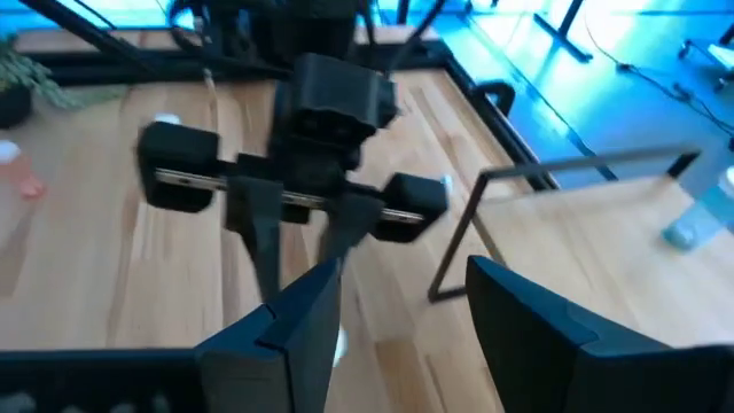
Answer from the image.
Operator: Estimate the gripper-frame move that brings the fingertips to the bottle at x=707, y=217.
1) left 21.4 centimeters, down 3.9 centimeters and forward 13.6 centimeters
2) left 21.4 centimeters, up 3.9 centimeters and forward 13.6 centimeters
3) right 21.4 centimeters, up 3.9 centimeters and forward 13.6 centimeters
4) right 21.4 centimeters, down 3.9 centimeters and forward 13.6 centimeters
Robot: 4
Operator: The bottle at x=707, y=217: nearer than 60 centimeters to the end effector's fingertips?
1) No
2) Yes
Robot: 2
